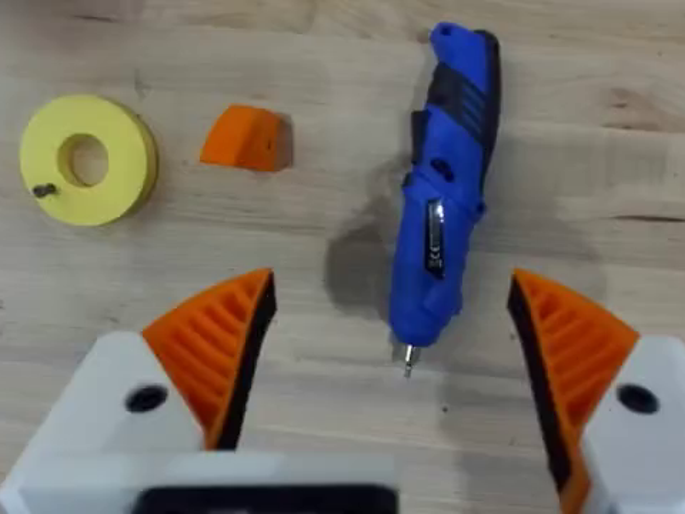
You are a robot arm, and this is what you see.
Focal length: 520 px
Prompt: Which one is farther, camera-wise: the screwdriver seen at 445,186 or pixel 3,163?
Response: pixel 3,163

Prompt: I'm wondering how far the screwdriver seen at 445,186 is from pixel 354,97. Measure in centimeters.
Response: around 9.5 centimeters

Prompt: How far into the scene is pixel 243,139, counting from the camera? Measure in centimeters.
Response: around 29.3 centimeters

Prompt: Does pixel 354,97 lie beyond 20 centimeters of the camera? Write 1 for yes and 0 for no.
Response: 1

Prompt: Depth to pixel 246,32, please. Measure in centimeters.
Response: around 36.1 centimeters

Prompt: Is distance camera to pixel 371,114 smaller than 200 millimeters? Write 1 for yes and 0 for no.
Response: 0

